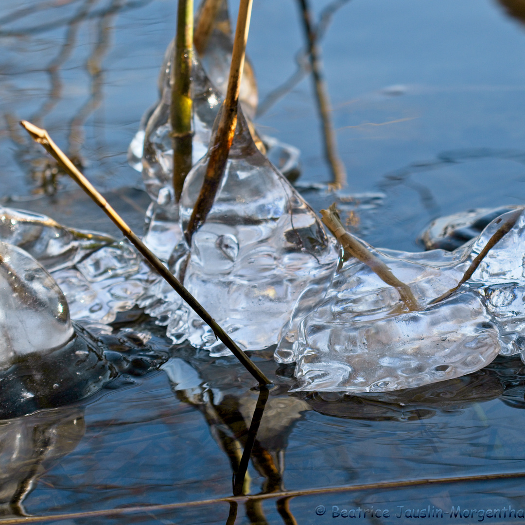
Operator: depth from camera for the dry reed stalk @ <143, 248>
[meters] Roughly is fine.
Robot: 0.64 meters, roughly.
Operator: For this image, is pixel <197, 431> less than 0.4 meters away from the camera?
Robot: nope
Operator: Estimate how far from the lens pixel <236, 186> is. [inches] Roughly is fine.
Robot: 29 inches.
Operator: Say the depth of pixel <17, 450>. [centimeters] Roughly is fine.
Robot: I'd estimate 64 centimeters.
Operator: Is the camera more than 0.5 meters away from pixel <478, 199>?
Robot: yep
